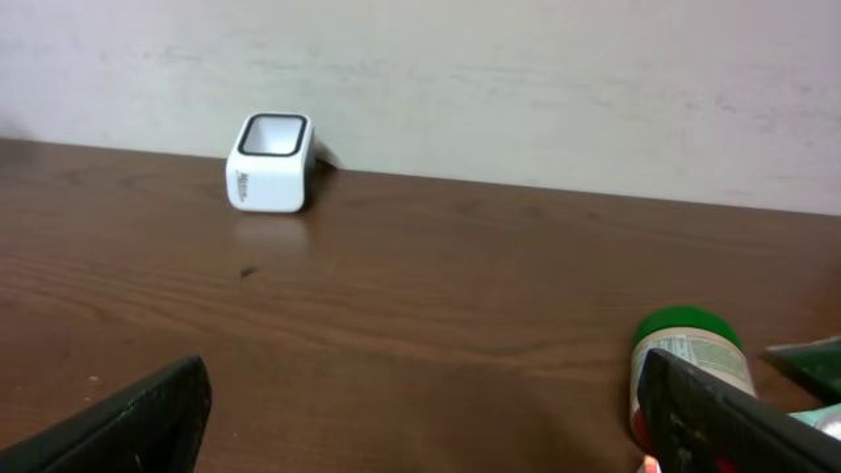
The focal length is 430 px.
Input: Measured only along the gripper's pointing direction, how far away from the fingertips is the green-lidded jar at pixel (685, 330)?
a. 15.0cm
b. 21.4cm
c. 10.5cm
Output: a
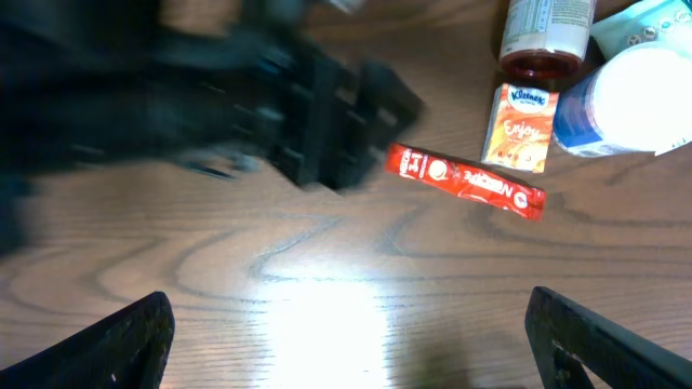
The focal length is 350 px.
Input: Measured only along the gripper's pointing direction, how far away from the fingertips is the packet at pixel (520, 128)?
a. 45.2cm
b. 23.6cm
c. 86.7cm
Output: b
